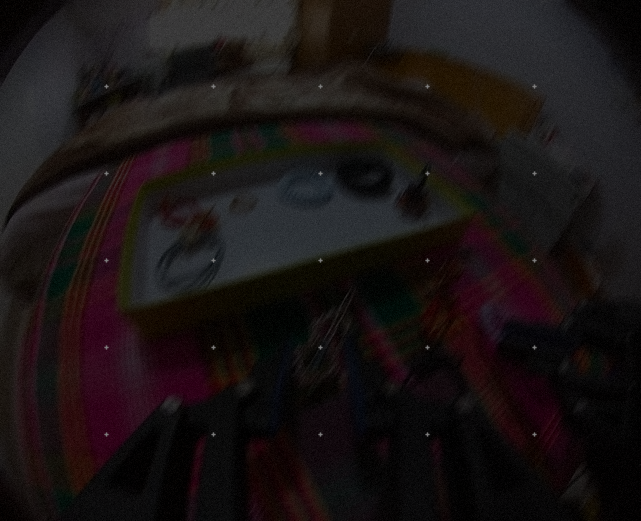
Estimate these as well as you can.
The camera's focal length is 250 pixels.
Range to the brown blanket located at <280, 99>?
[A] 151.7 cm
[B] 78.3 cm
[B] 78.3 cm

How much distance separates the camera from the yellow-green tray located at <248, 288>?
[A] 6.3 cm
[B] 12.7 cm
[B] 12.7 cm

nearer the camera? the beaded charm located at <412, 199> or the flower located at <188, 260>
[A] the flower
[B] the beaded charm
[A] the flower

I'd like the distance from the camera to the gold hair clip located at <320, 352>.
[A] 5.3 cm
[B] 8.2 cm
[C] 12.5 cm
[C] 12.5 cm

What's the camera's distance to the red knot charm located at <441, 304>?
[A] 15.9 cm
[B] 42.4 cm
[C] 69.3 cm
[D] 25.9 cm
[A] 15.9 cm

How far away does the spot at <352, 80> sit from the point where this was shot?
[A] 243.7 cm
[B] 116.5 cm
[B] 116.5 cm

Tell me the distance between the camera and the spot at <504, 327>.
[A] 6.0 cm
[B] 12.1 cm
[B] 12.1 cm

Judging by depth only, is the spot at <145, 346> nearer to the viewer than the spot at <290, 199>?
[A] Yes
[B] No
[A] Yes

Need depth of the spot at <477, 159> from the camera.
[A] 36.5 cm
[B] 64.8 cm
[B] 64.8 cm

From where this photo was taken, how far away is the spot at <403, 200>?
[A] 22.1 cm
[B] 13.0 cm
[A] 22.1 cm

